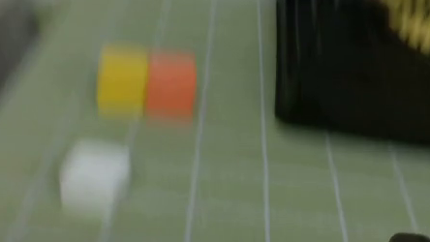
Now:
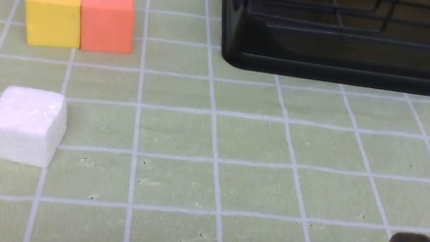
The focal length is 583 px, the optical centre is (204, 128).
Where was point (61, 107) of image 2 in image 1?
[126, 161]
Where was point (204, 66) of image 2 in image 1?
[258, 127]
